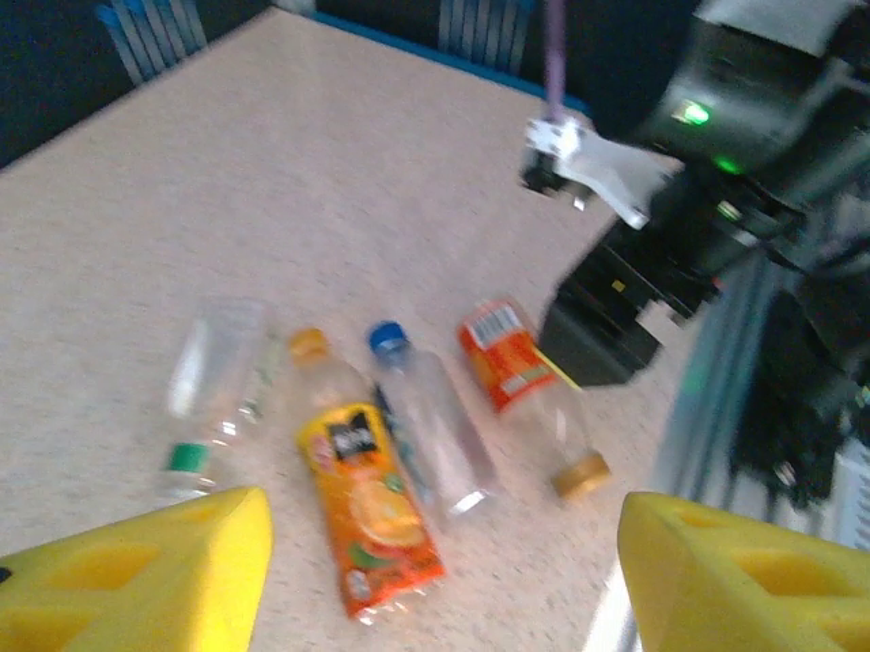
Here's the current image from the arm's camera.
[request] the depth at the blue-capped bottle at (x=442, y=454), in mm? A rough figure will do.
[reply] about 351 mm
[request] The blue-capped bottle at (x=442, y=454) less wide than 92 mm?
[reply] yes
